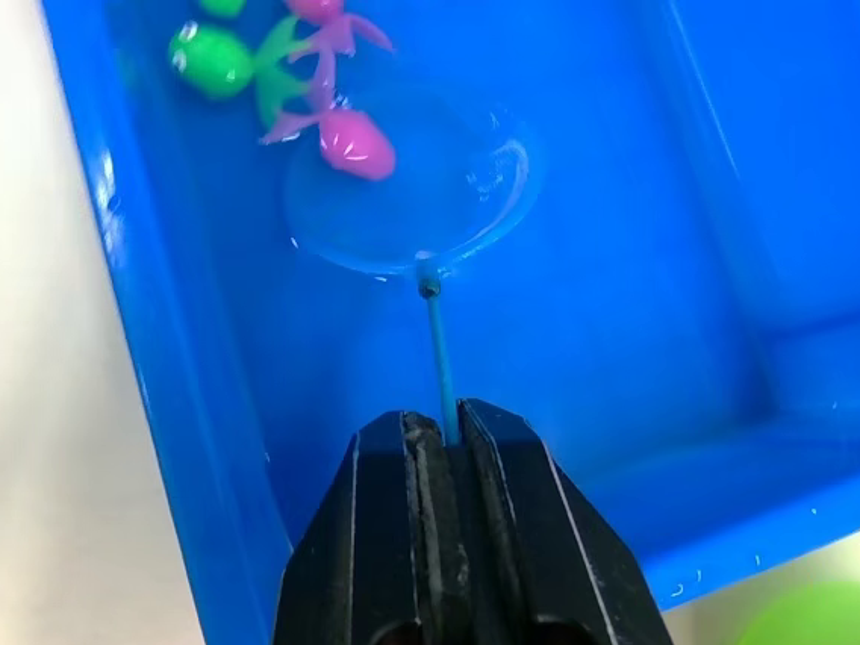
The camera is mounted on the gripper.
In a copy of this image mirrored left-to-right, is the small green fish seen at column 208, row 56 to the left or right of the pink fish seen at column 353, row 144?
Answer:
right
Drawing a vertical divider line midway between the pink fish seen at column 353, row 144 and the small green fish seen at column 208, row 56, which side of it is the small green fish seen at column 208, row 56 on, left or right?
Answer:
left
